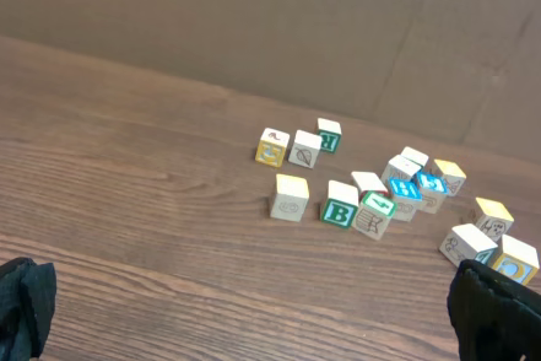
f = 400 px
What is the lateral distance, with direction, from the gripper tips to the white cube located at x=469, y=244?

Right by 0.211 metres

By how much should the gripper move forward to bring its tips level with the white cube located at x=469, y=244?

0.212 metres

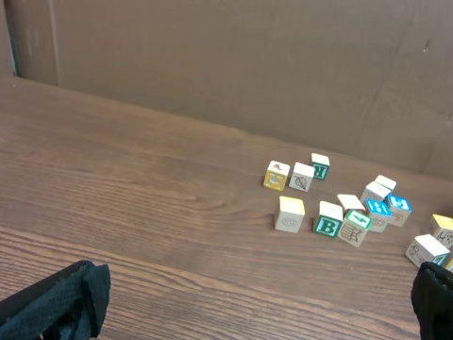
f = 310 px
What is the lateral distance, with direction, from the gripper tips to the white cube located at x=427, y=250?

Right by 0.211 metres

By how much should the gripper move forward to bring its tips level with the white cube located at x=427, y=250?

0.212 metres

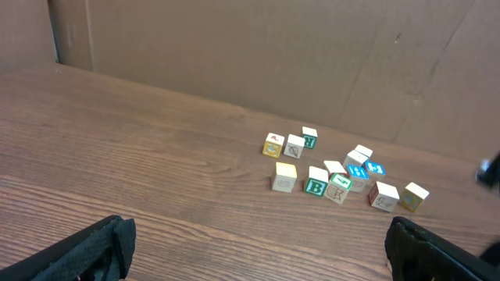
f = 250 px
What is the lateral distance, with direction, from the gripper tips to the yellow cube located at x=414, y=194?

Right by 0.258 metres

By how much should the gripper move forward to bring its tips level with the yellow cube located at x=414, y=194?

0.249 metres

